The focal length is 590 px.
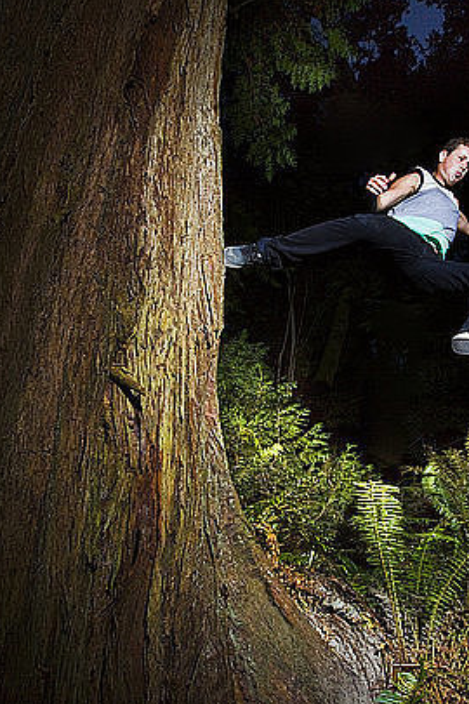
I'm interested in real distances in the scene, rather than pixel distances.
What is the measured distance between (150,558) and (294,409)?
4201 millimetres

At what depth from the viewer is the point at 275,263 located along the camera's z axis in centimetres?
358

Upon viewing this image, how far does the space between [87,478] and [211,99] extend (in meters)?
1.50

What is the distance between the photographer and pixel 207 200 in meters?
2.16

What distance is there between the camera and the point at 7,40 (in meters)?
1.60

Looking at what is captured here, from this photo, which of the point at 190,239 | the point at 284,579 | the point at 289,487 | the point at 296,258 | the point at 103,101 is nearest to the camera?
the point at 103,101

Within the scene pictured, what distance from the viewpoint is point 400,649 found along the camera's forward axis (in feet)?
9.01

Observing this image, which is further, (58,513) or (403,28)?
(403,28)

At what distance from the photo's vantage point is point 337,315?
38.2 ft

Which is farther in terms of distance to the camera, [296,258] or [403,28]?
[403,28]

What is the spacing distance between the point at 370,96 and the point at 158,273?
11359 mm

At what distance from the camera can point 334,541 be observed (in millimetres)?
4723

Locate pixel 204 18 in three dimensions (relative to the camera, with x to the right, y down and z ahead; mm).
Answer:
(-112, -1244, 2214)

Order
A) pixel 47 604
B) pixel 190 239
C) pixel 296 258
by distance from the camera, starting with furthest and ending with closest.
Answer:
pixel 296 258 → pixel 190 239 → pixel 47 604

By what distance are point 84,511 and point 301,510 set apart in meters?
3.19

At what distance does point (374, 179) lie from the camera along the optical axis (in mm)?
3517

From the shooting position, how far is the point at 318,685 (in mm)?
2194

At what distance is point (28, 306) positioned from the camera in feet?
4.88

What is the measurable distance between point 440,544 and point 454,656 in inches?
40.1

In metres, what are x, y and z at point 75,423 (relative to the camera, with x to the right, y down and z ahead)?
(-0.41, 0.19, 1.54)

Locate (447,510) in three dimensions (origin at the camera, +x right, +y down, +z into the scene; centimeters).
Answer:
(148, 110, 402)

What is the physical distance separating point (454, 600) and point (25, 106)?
2.89 metres

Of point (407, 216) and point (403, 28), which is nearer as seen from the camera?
point (407, 216)
